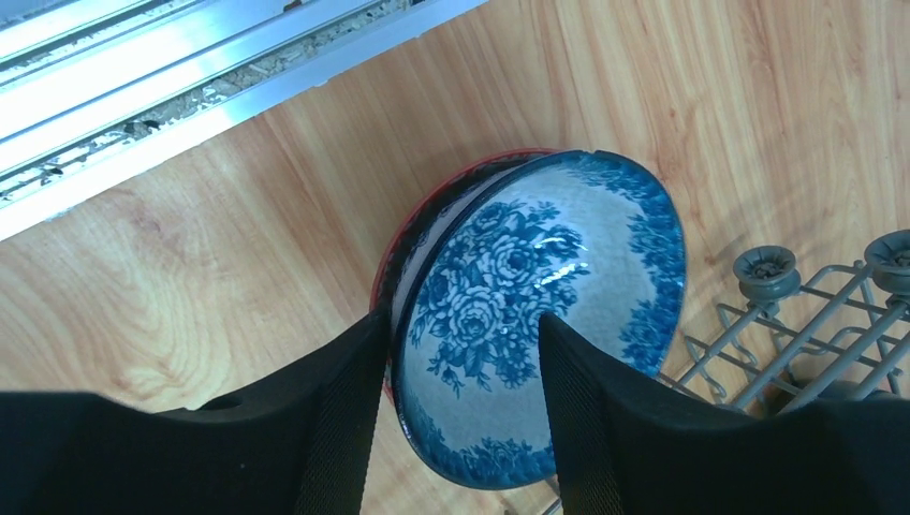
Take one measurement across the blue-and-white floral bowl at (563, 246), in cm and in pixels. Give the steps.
Real size ≈ 12.5 cm
Opposite edges: (408, 439), (663, 187)
Size in the image = sqrt((663 - 408)^2 + (439 - 187)^2) = 359 px
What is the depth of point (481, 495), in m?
0.253
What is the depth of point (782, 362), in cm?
22.7
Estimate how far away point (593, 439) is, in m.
0.084
